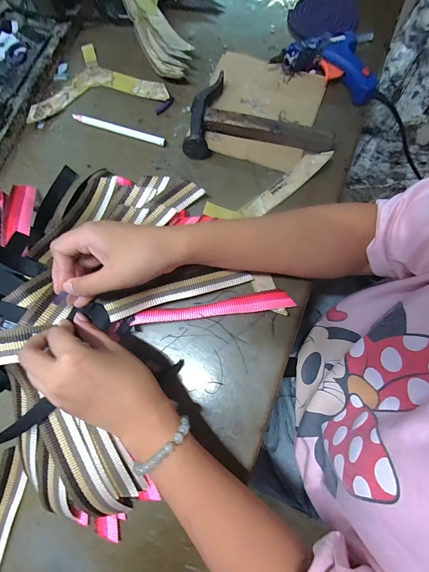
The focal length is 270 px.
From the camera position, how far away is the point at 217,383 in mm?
296

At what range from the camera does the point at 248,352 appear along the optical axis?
30.4 cm

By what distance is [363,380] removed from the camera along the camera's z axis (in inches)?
10.62

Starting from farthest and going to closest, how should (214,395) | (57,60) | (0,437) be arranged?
(57,60) → (214,395) → (0,437)

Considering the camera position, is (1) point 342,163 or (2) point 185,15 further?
(2) point 185,15

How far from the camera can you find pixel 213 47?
43.4cm

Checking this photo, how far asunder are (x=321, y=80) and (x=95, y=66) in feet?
1.065

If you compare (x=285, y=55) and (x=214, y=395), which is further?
(x=285, y=55)

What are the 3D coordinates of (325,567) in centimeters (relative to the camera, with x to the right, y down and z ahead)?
(8.8, 22.4, 19.4)

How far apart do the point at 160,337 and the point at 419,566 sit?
10.71 inches

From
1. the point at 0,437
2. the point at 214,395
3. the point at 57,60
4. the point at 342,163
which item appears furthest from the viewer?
the point at 57,60

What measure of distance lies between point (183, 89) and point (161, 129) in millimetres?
74

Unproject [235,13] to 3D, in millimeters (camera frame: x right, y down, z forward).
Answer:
(30, -401, 441)

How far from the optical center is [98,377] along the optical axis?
0.660 ft

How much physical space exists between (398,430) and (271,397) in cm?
12.5

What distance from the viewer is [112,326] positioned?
0.293 m

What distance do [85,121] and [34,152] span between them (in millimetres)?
83

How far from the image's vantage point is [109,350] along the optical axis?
0.759 feet

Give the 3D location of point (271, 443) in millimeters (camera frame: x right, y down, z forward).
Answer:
(84, 237, 379)

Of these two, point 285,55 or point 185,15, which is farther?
point 185,15

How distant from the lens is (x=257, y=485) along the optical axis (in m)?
0.394

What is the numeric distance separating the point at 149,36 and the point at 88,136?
0.167 meters

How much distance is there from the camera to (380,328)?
0.256 m
